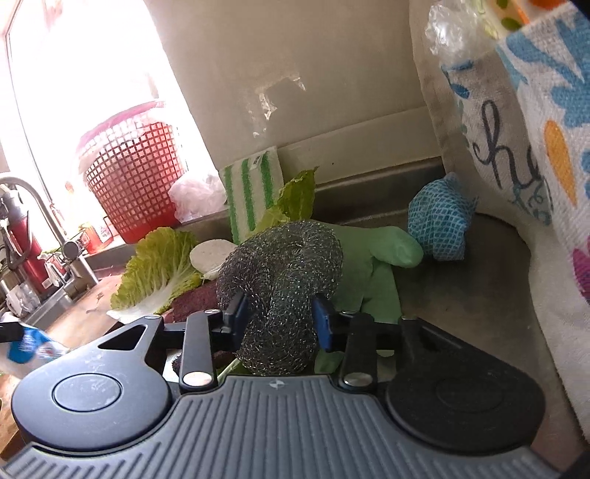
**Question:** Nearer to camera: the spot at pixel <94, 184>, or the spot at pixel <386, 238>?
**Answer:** The spot at pixel <386, 238>.

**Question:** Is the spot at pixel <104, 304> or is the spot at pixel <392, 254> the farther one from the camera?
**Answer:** The spot at pixel <104, 304>.

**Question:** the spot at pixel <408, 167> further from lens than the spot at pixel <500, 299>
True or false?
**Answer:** True.

